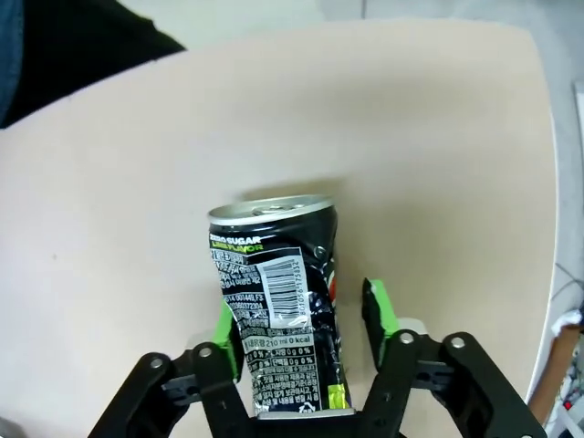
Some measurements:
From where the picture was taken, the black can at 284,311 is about 12.2 cm away.
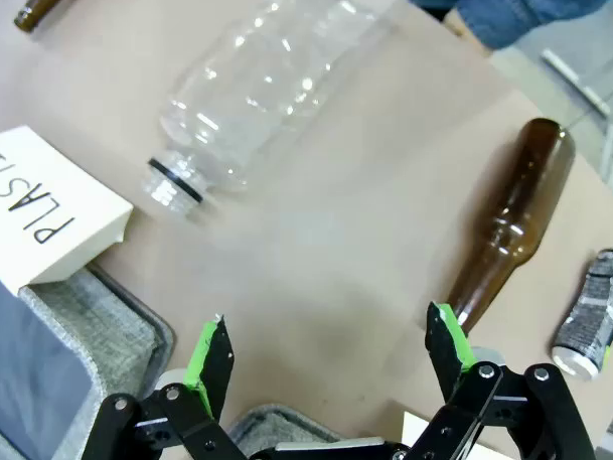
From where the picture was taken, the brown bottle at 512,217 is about 22.9 cm away.
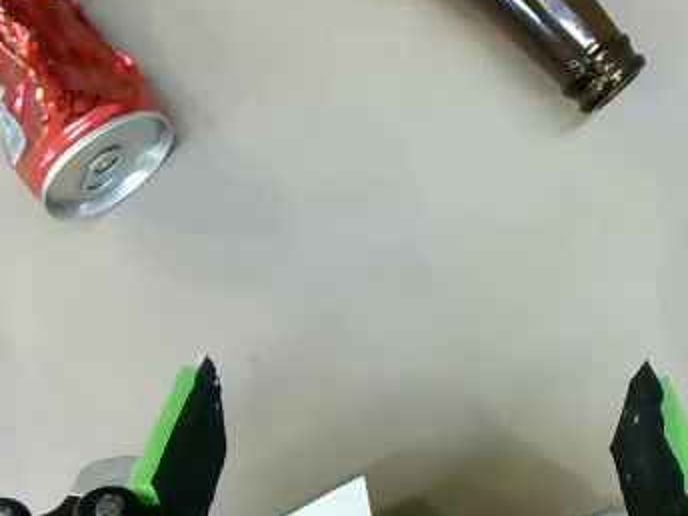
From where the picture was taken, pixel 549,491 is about 23.2 cm away.
